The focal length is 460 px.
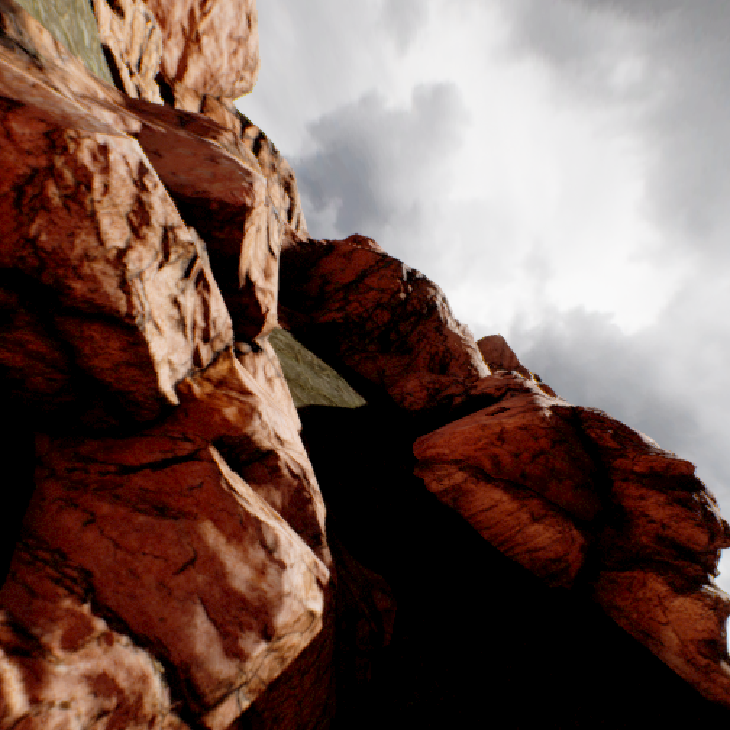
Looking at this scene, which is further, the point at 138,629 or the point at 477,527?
the point at 477,527

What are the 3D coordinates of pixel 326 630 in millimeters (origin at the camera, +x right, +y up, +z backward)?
(-738, -5255, -8764)

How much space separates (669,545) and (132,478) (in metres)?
18.6

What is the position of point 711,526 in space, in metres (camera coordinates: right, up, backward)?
(13.55, -6.32, -17.03)

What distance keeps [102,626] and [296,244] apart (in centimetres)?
3321

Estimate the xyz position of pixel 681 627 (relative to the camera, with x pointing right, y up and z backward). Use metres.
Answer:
(10.51, -8.73, -14.25)

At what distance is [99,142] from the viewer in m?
9.12

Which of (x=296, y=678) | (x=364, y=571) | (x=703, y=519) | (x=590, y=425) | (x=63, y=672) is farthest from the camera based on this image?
(x=590, y=425)

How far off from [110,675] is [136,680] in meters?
0.34

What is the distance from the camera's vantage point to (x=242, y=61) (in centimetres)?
5549

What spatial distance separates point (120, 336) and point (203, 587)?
16.0 feet

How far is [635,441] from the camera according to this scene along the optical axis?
19.7 m

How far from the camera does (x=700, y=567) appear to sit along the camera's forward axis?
15.9m

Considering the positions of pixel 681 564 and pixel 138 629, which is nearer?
pixel 138 629

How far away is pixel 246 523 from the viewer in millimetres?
8828

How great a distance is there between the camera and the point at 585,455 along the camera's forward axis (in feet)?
64.5

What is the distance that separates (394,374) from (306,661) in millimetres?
26202

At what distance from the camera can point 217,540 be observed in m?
8.31

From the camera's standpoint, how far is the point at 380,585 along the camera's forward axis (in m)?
13.1

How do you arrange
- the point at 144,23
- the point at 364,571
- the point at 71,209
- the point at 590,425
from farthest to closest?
the point at 144,23 → the point at 590,425 → the point at 364,571 → the point at 71,209

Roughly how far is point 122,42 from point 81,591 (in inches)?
1482

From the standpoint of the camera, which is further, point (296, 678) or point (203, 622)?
point (296, 678)

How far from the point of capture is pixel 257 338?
51.4 feet
